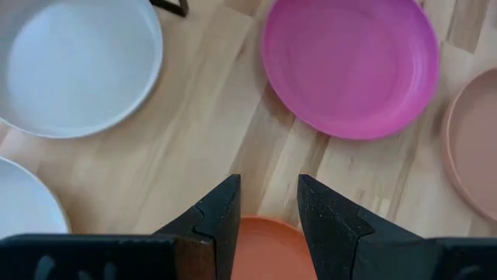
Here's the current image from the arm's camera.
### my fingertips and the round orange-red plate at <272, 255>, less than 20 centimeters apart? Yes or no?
yes

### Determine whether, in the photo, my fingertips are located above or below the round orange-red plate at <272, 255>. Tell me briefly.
In the photo, the fingertips are above the round orange-red plate at <272, 255>.

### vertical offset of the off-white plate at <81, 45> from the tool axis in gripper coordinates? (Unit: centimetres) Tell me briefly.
You'd move 6.2 centimeters up.

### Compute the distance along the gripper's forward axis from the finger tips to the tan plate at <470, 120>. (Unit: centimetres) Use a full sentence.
In the gripper's forward direction, the gap from the tips to the tan plate at <470, 120> measures 18.9 centimeters.

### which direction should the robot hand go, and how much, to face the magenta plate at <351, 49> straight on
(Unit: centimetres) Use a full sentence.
You point straight at the magenta plate at <351, 49> after moving 10.8 centimeters to the right and 5.8 centimeters up.

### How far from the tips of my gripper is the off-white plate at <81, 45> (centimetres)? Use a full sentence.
The straight-line distance between the gripper tips and the off-white plate at <81, 45> is 28.2 centimeters.

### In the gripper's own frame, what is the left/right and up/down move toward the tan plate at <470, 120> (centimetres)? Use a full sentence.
The gripper should go 24.9 centimeters to the right and 2.1 centimeters down.

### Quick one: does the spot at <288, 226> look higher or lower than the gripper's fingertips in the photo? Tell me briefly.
In the photo, the spot at <288, 226> appears lower than the gripper's fingertips.

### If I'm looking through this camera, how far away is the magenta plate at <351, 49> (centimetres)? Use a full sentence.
The range from the camera to the magenta plate at <351, 49> is 29.3 centimeters.

